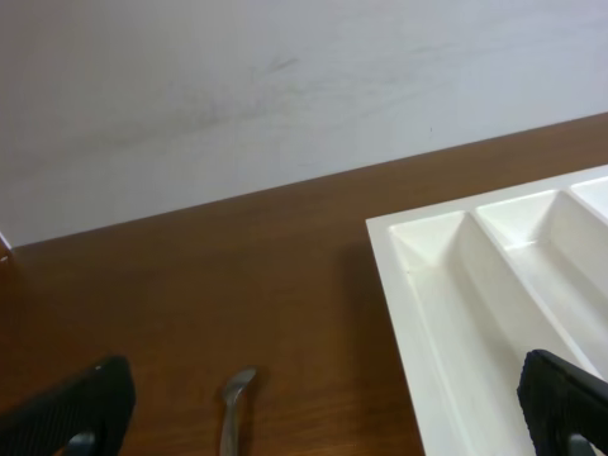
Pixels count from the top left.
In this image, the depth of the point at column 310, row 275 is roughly 416 mm.
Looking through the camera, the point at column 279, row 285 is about 416 mm away.
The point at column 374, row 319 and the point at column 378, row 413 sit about 87 mm from each other.
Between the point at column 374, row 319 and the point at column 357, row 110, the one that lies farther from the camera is the point at column 357, row 110.
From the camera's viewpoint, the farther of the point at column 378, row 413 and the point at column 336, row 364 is the point at column 336, row 364.
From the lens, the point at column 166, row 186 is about 627 mm away.
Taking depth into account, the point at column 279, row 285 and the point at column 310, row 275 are 33 mm apart.
